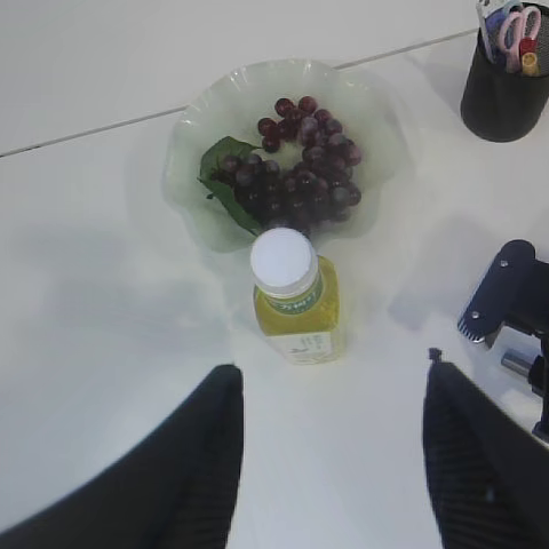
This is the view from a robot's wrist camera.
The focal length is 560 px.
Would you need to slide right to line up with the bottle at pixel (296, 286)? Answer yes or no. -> no
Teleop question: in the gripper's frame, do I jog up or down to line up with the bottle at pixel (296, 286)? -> down
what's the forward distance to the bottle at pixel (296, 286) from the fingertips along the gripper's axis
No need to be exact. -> approx. 0.20 metres
